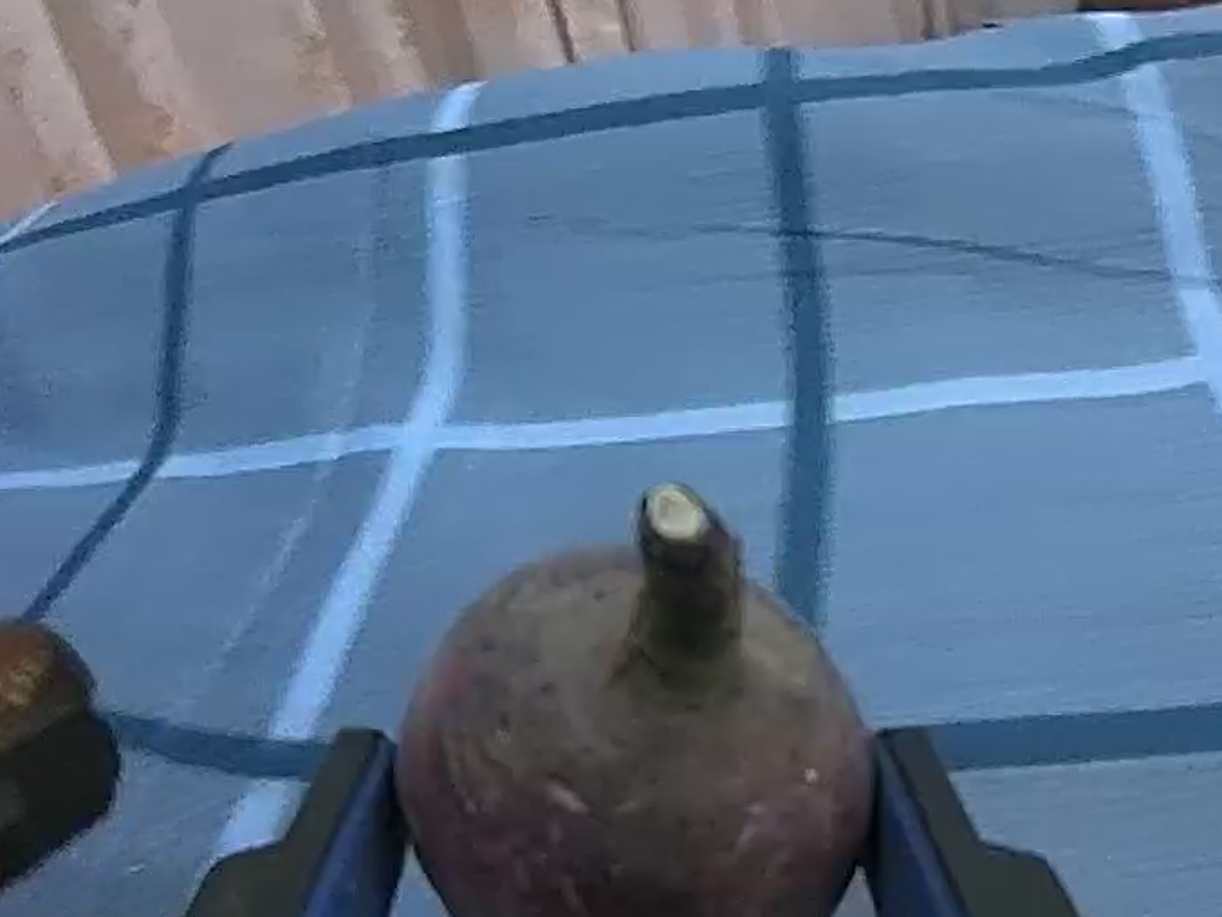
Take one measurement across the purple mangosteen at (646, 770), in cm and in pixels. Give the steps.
True span ≈ 4.6 cm
Edges: (445, 911), (824, 647)
Apparent span = √((824 − 445)² + (911 − 647)²) = 462 px
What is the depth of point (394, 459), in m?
0.296
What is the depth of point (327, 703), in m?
0.231
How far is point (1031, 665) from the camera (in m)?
0.193
